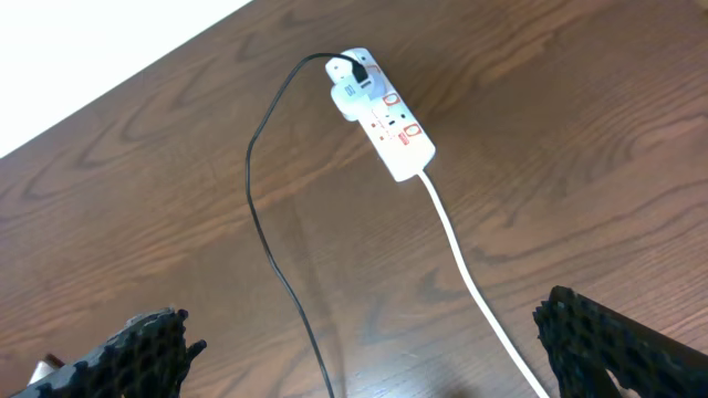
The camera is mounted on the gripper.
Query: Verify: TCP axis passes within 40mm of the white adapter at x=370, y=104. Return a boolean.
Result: True
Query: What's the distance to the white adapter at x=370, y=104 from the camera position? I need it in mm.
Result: ~476mm.
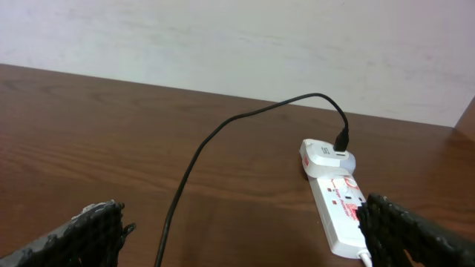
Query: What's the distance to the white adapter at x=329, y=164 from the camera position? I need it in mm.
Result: ~332mm.
